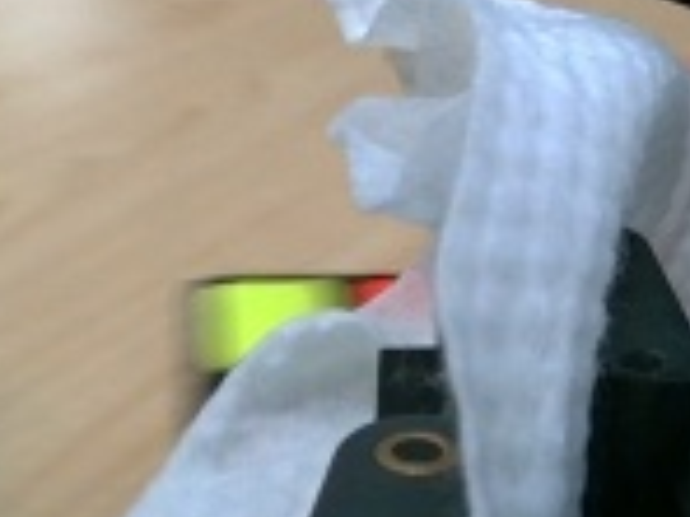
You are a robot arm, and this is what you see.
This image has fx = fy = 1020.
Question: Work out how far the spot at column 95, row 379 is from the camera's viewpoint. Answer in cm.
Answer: 26.4

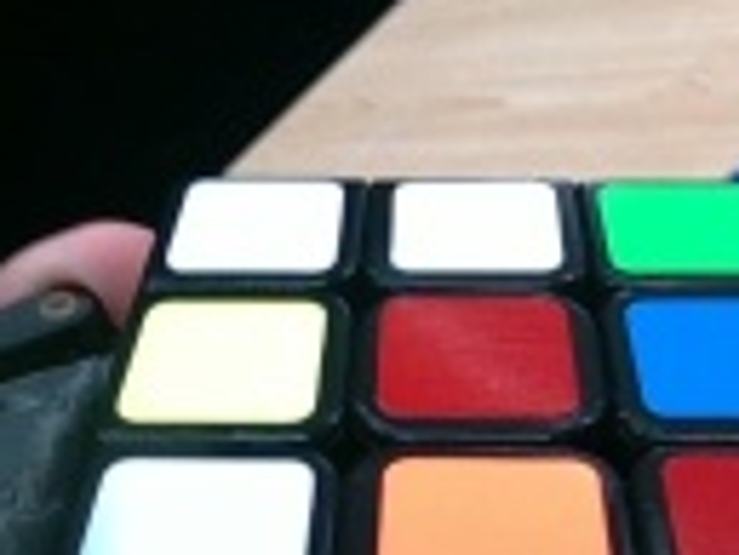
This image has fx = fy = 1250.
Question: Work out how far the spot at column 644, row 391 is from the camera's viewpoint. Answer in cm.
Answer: 8.3

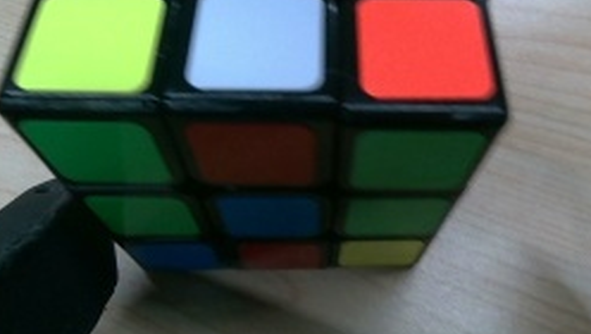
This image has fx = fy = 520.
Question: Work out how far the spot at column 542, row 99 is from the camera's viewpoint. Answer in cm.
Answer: 12.2

